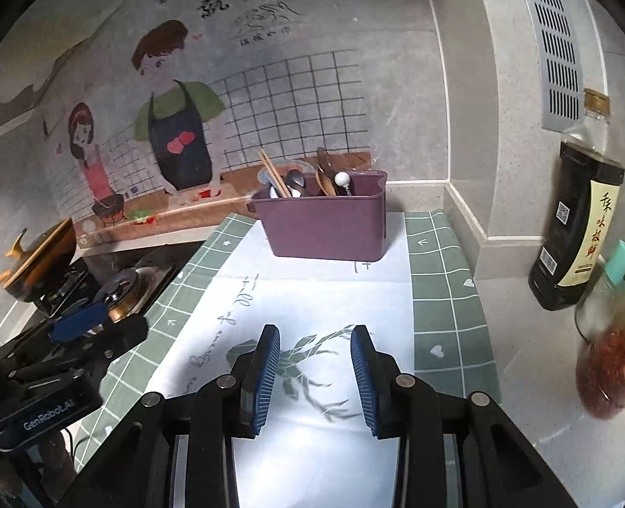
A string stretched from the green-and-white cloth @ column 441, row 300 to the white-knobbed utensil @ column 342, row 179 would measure 21.4 cm.
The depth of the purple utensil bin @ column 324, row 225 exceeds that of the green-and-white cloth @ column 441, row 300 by 7.4 cm.
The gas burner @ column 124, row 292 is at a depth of 35.9 cm.
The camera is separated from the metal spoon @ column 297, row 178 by 39.7 cm.
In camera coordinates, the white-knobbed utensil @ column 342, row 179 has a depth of 35.9 cm.
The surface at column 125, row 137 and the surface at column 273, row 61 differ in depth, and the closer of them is the surface at column 273, row 61.
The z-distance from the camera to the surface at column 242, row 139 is 45.4 cm.
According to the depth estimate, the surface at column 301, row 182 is 39.9 cm from the camera.
